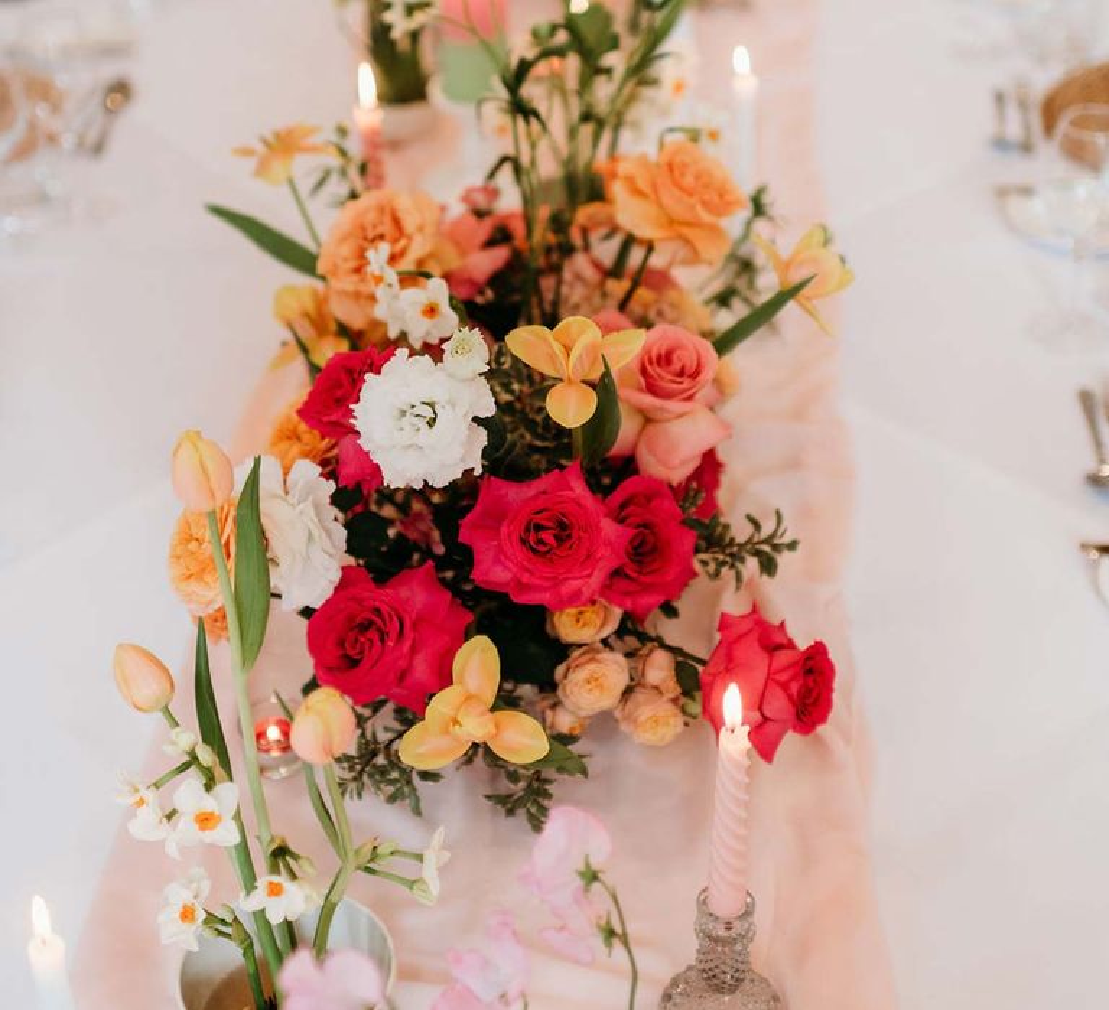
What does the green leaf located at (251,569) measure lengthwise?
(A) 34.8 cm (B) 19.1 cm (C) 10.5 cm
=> C
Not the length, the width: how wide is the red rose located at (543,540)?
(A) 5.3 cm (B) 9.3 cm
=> B
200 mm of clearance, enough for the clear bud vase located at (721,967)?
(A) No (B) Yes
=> B
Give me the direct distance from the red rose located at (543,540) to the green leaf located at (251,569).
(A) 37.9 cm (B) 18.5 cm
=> B
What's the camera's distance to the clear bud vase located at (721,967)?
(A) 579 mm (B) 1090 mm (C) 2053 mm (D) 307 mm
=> B
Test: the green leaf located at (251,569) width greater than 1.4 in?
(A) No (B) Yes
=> A
